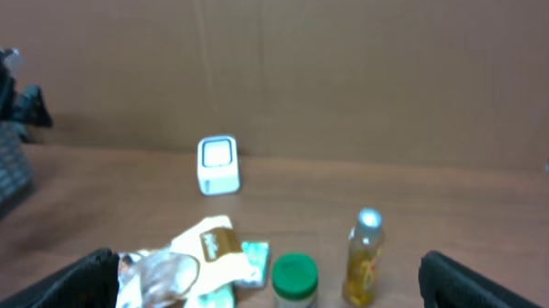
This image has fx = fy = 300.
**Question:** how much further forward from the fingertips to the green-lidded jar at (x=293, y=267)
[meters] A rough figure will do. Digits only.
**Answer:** 0.24

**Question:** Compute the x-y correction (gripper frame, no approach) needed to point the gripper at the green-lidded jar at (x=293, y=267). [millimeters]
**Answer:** right: 23, then down: 245

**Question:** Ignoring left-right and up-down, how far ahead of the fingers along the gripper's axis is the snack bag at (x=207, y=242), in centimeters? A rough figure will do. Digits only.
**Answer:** 32

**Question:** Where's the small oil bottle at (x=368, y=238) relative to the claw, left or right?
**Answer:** right

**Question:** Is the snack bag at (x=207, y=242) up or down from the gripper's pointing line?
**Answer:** down

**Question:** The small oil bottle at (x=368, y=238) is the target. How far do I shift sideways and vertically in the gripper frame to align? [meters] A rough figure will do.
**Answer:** right: 0.12, then down: 0.19

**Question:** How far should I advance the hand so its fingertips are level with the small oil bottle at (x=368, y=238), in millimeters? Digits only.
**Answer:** 241

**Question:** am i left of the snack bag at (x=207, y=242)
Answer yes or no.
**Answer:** no

